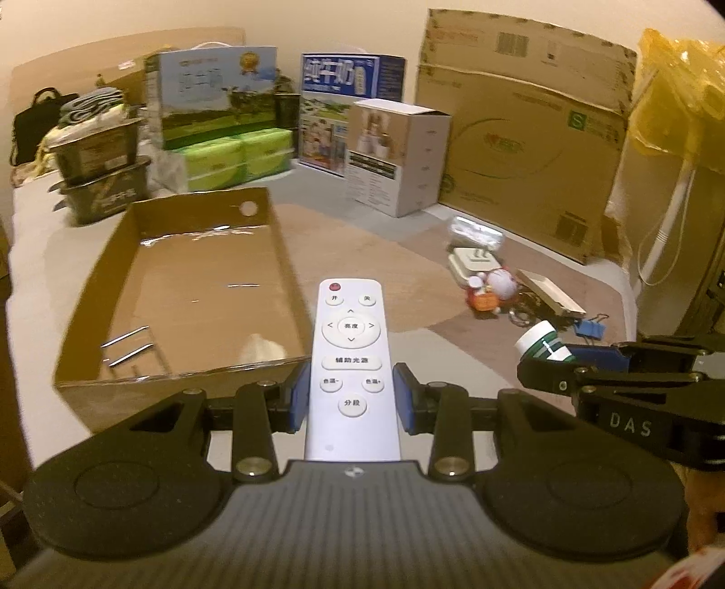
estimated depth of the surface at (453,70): 49.5 centimetres
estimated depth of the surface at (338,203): 58.9 centimetres
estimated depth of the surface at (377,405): 13.0 centimetres
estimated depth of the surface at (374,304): 18.0 centimetres
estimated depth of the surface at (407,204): 56.4 centimetres
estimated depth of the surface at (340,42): 122.9 centimetres
